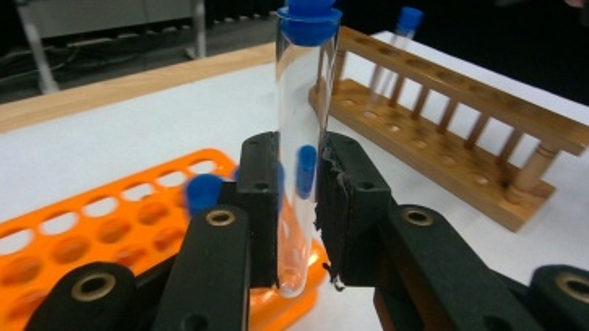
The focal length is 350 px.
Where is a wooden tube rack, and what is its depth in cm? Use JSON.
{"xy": [502, 187], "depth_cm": 29.5}
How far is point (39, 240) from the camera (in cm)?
18.2
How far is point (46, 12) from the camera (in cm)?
142.3
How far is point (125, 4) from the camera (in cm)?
158.4
